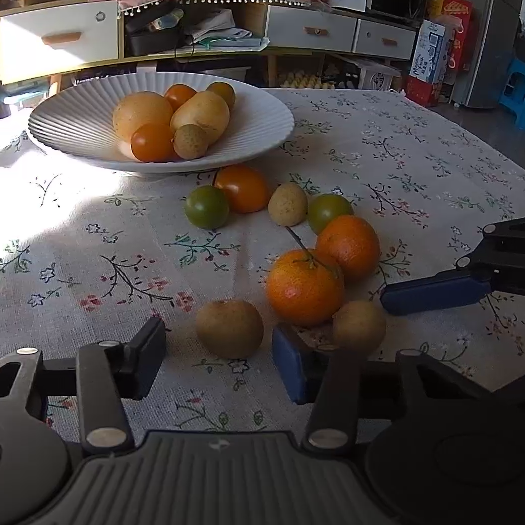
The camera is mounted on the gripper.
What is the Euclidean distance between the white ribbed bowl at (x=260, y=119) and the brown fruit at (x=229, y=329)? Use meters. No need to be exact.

0.20 meters

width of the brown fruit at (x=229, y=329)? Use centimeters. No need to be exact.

3 centimeters

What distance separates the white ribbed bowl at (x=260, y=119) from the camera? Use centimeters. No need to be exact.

29 centimeters

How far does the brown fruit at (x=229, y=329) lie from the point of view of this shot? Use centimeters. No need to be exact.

15 centimeters

